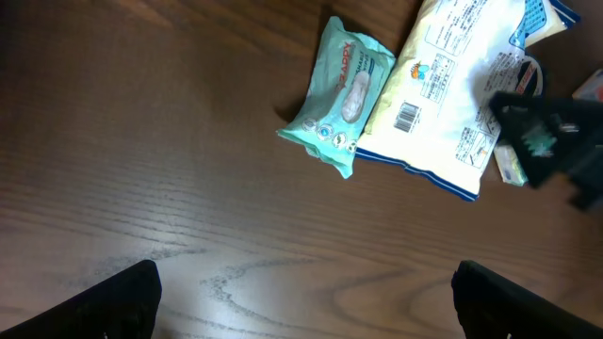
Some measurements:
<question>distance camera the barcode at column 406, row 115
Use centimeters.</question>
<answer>Close to 27 cm.</answer>
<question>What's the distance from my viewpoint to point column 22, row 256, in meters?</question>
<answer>Roughly 0.24 m.</answer>
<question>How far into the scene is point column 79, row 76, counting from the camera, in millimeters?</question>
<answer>Point column 79, row 76 sits about 233 mm away.</answer>
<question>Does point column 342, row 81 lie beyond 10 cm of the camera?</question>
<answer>yes</answer>
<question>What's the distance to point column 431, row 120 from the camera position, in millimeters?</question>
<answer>Maybe 267 mm.</answer>
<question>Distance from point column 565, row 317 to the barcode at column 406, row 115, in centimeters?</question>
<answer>It comes to 22 cm.</answer>
